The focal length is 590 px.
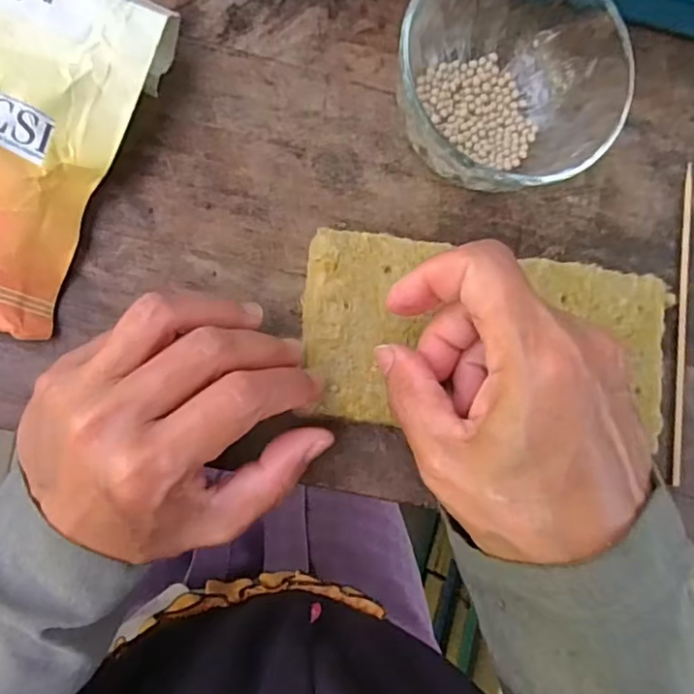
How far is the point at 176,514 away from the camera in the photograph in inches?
7.33

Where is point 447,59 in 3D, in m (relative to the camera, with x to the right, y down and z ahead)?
(0.039, -0.120, 0.269)

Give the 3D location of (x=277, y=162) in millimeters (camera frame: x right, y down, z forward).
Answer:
(-32, -77, 256)

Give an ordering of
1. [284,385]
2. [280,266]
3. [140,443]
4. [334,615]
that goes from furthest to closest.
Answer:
1. [334,615]
2. [280,266]
3. [284,385]
4. [140,443]

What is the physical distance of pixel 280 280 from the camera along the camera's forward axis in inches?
9.81

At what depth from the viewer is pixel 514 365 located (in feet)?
0.60

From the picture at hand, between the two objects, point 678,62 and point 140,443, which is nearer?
point 140,443

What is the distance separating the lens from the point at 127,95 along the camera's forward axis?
0.711ft

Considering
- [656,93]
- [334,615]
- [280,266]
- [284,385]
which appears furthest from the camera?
[334,615]

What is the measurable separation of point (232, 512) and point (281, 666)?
11.9 cm

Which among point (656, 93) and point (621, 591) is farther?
point (656, 93)

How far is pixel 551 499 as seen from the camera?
178 mm

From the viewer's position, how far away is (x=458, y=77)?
0.890 ft

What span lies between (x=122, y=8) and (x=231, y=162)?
0.215 ft

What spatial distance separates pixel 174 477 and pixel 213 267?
0.10m

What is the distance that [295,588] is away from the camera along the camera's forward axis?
350 millimetres

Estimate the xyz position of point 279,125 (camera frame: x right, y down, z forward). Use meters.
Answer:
(-0.032, -0.093, 0.259)

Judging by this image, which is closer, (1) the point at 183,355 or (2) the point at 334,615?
(1) the point at 183,355

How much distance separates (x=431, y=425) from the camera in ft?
0.67

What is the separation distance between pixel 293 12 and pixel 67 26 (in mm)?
99

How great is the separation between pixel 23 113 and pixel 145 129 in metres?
0.05

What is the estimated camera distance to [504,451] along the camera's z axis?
7.19 inches

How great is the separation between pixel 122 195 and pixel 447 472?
0.548 ft
